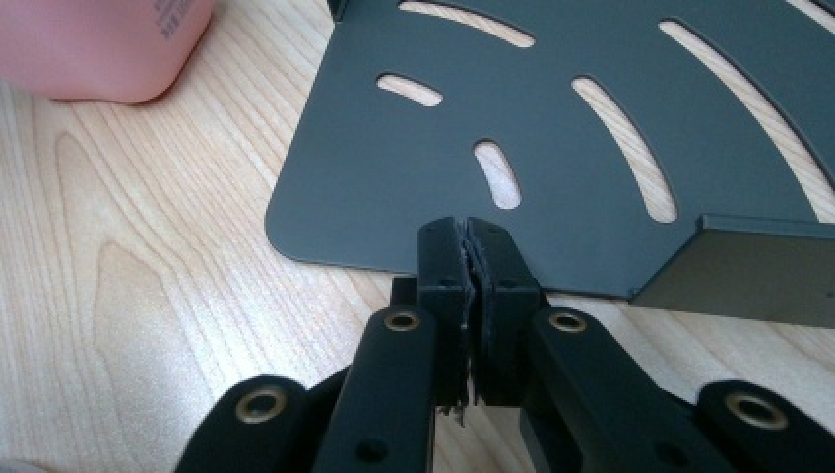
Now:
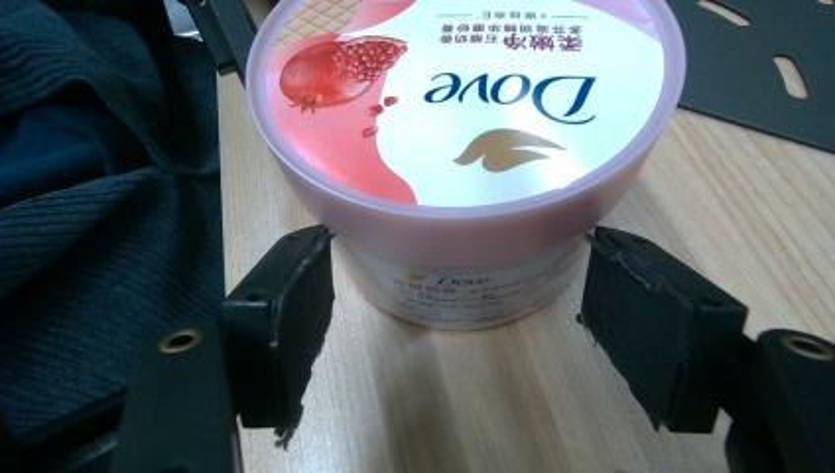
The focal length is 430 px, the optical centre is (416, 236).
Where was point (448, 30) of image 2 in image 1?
out of view
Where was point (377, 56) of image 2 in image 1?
out of view
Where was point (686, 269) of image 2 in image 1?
on the gripper
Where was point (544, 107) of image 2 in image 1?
out of view
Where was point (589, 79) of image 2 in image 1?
out of view
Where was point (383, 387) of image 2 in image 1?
out of view
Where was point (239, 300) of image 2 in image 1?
on the gripper
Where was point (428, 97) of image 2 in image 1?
out of view
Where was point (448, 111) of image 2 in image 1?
out of view
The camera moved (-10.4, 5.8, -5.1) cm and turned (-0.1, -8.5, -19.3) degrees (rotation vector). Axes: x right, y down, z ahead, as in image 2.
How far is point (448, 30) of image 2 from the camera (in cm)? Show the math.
In image 1: out of view, so can't triangulate
Estimated depth ≈ 8.4 cm
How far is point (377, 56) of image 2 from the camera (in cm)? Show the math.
In image 1: out of view, so can't triangulate
Estimated depth ≈ 8.3 cm
